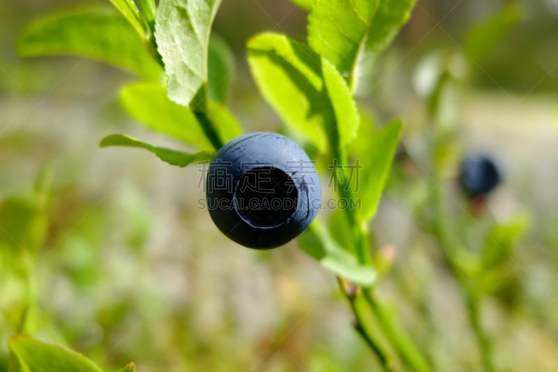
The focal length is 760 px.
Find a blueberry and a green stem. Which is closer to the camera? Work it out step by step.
Blueberry: pixel (263, 190), depth ≈ 5.7 cm
Green stem: pixel (462, 279), depth ≈ 9.0 cm
Depths: 5.7 < 9.0
Answer: blueberry
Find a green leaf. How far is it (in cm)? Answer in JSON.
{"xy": [88, 40], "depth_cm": 6.9}
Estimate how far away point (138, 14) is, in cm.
5.5
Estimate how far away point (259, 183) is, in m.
0.057
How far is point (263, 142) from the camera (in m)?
0.055
